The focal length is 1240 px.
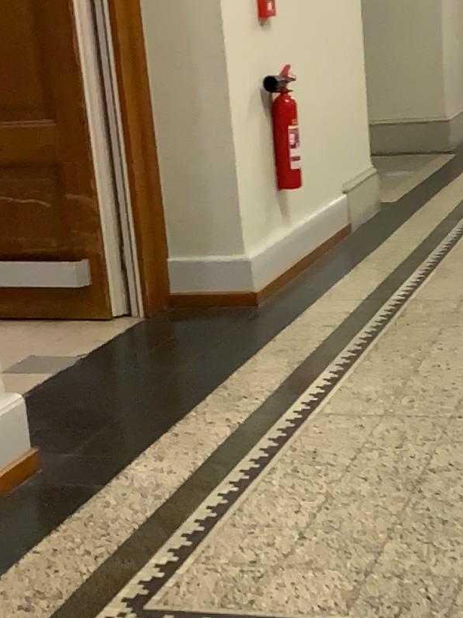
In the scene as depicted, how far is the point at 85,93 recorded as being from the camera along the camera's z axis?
15.7ft

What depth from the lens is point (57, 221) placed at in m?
5.01

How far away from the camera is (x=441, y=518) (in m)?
2.82

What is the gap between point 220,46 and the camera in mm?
4875

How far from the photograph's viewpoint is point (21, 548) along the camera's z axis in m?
2.88

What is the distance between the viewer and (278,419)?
3629 millimetres

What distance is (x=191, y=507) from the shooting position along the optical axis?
3.03 metres

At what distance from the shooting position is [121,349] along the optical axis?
4.59 metres
